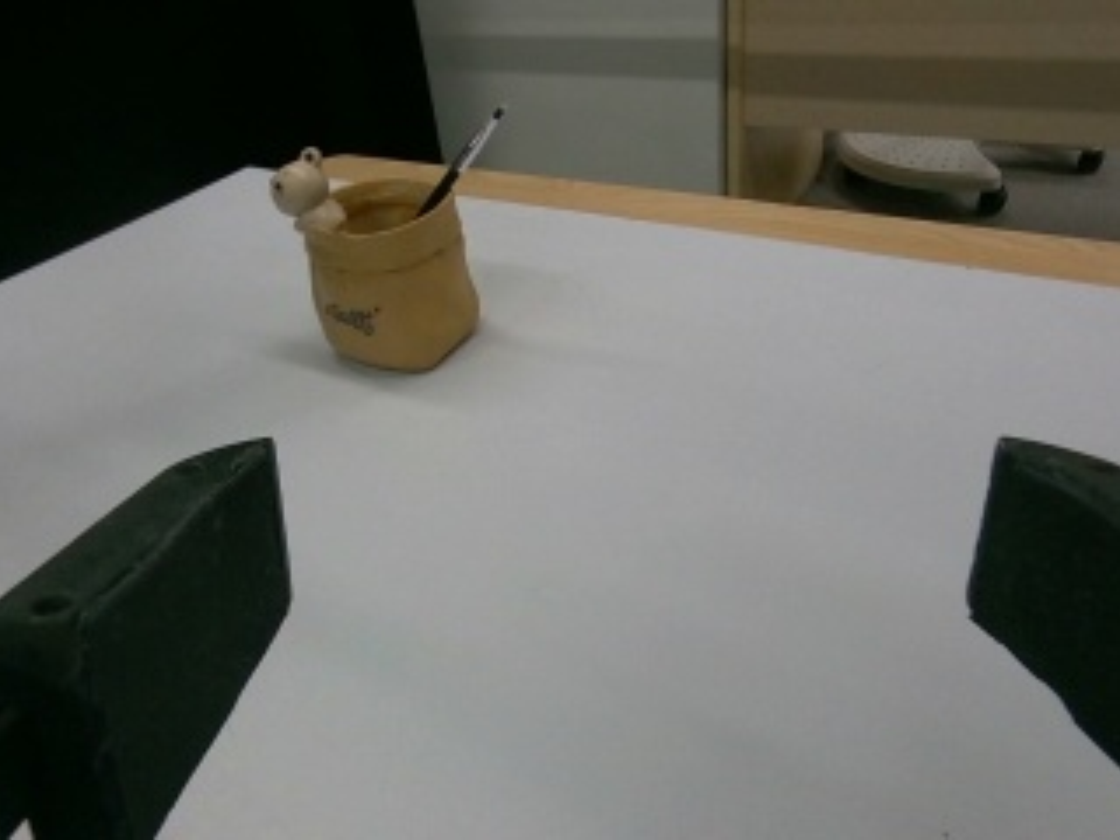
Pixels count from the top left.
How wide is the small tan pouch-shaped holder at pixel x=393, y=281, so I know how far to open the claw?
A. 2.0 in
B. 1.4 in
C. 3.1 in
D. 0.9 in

C

